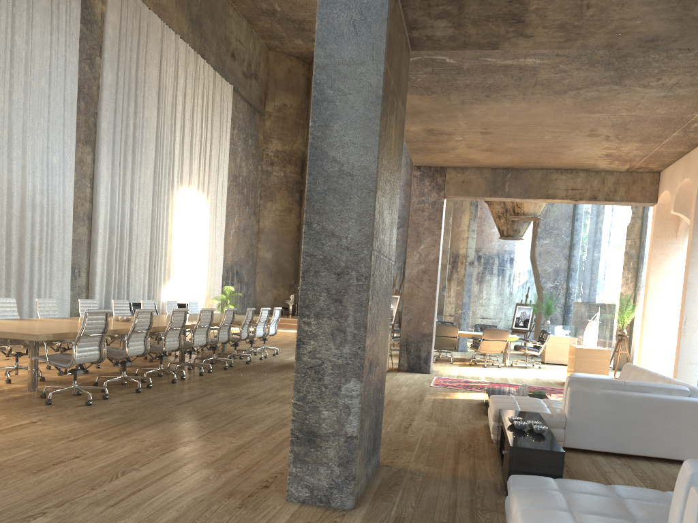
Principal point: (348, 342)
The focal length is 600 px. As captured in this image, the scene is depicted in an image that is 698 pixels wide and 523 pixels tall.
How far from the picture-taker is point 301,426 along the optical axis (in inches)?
150

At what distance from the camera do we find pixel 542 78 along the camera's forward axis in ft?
21.4

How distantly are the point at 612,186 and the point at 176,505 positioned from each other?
31.6ft

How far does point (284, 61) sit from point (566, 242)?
15620 mm

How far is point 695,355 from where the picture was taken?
8661 mm

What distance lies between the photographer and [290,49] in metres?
25.2

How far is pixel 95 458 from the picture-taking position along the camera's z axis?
4484 millimetres

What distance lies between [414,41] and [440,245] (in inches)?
270

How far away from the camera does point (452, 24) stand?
4140 millimetres

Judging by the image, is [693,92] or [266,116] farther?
[266,116]

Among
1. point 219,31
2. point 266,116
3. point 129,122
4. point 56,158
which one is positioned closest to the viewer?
point 56,158

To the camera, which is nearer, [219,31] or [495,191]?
[495,191]

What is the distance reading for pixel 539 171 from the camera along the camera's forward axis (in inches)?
421

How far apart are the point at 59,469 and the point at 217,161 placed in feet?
60.6

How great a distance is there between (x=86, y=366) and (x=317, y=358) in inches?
261

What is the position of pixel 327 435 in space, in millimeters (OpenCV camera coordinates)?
(-135, 588, 3778)

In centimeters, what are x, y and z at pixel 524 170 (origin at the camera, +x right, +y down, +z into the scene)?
(315, -309, 1076)

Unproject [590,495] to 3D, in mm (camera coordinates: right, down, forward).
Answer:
(1287, 815, 3190)

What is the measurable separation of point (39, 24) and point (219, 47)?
9570 millimetres

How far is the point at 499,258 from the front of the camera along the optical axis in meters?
24.0

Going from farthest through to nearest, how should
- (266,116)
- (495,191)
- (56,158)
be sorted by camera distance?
(266,116) → (56,158) → (495,191)

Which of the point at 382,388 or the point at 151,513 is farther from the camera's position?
the point at 382,388

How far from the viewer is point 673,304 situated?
1046cm
